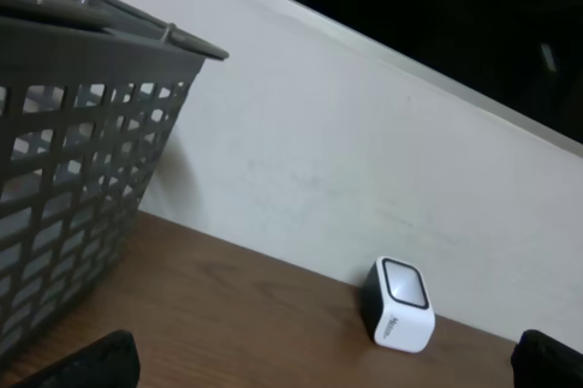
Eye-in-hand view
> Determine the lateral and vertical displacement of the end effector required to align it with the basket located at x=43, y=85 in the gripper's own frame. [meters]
left by 0.118; up by 0.050
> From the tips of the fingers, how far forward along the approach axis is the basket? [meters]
0.101
